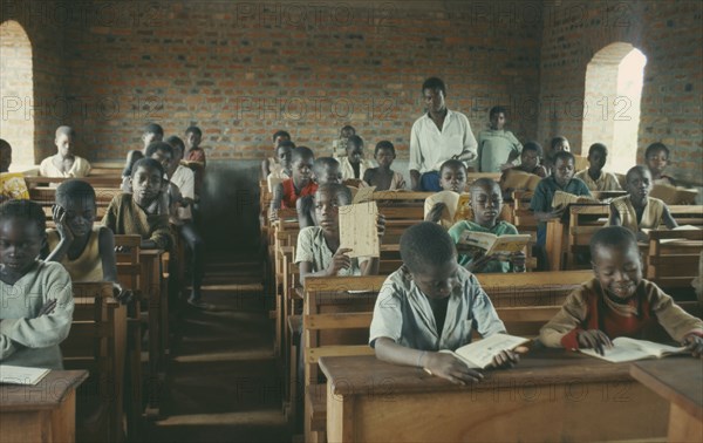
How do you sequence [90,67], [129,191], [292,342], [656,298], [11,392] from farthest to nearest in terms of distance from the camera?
[90,67] → [129,191] → [292,342] → [656,298] → [11,392]

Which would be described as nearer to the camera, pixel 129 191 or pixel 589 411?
pixel 589 411

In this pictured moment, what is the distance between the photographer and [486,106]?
10992 millimetres

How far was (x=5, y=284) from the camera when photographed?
107 inches

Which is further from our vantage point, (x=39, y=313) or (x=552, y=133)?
(x=552, y=133)

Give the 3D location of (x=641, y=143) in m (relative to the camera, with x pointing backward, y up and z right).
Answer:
(-8.37, 0.90, 3.34)

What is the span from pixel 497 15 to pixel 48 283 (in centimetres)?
934

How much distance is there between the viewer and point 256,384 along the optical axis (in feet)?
15.5

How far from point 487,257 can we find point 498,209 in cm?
54

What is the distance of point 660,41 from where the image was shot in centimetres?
805

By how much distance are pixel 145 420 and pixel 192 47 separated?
23.6ft

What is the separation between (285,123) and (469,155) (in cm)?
430

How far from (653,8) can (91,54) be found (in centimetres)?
722

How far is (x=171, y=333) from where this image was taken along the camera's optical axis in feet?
18.8

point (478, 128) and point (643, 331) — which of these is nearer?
point (643, 331)

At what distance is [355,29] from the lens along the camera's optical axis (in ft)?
34.5

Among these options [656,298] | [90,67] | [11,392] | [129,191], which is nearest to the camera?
[11,392]

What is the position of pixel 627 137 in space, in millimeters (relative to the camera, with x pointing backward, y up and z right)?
(-10648, 1226, 4039)

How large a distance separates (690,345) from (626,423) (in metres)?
0.33

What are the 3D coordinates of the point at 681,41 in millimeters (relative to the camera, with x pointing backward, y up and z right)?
(-7660, 1894, 3473)

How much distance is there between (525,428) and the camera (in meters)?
2.32

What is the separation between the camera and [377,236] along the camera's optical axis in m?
3.43

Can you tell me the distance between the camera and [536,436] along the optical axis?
2.34 metres
